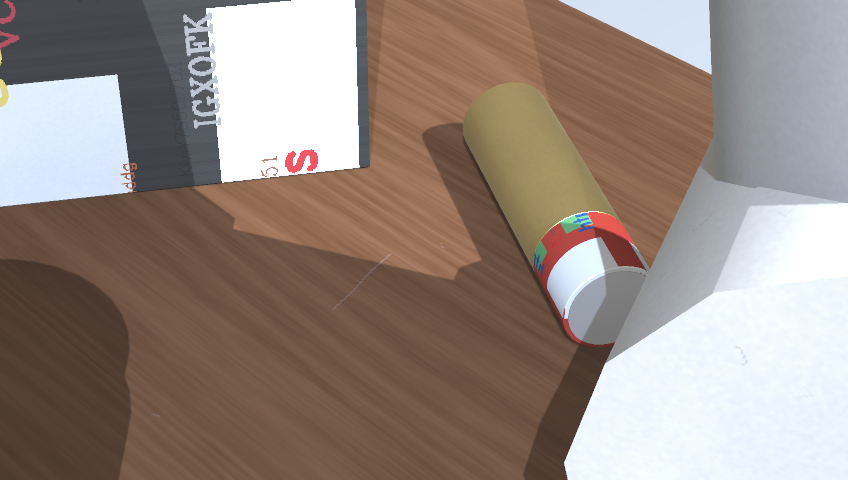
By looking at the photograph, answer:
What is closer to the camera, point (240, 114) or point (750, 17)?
point (750, 17)

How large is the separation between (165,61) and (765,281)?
0.761ft

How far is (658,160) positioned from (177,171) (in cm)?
11.3

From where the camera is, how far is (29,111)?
1.174ft

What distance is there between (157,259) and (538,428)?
9.6 cm

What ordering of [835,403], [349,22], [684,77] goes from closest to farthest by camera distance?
1. [835,403]
2. [349,22]
3. [684,77]

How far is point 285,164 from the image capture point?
38.0cm

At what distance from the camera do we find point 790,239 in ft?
0.49

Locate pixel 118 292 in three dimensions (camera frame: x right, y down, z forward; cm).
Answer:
(-6.5, 1.1, 35.0)

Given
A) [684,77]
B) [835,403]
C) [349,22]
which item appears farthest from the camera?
[684,77]

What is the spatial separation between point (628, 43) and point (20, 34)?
162mm

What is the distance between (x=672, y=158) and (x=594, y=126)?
0.072 ft

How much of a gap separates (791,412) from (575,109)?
0.844ft

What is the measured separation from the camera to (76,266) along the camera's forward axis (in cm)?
35.6

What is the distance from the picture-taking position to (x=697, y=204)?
0.568 feet

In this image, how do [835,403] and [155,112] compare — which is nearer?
[835,403]

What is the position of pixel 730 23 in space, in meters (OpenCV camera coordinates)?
(0.029, -0.021, 0.157)

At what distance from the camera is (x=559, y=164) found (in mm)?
351

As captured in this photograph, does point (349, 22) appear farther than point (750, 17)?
Yes

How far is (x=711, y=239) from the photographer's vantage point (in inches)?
6.30

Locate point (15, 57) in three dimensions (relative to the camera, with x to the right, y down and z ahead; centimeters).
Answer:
(-8.7, -3.9, 34.9)

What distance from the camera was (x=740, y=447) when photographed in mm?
158

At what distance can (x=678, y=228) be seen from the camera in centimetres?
17.2
